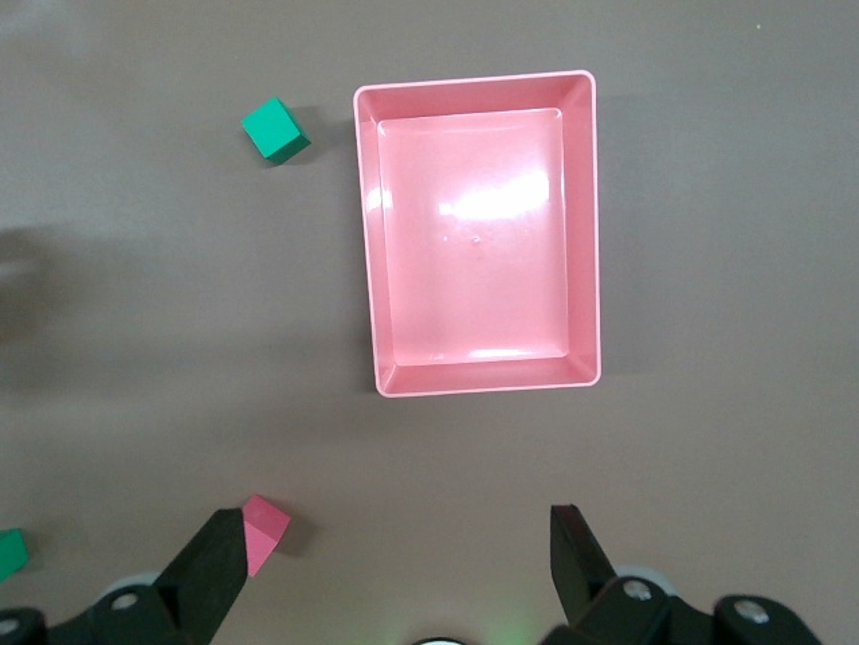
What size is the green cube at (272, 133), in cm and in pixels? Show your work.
Actual size ≈ 5.2 cm
Edge pixels: (256, 145), (295, 118)
Apparent size = sqrt((295 - 256)^2 + (145 - 118)^2) = 47 px
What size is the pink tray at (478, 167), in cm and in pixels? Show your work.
Actual size ≈ 32.3 cm
Edge pixels: (473, 80), (495, 389)
Apparent size = sqrt((495 - 473)^2 + (389 - 80)^2) = 310 px
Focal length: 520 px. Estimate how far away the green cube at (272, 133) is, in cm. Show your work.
Distance from the camera = focal length * actual size / apparent size = 520 * 5.2 / 47 = 57.5 cm
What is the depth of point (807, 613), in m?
0.693
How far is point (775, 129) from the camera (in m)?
0.595
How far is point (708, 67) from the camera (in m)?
0.586
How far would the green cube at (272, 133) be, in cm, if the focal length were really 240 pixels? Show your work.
Distance from the camera = focal length * actual size / apparent size = 240 * 5.2 / 47 = 26.6 cm
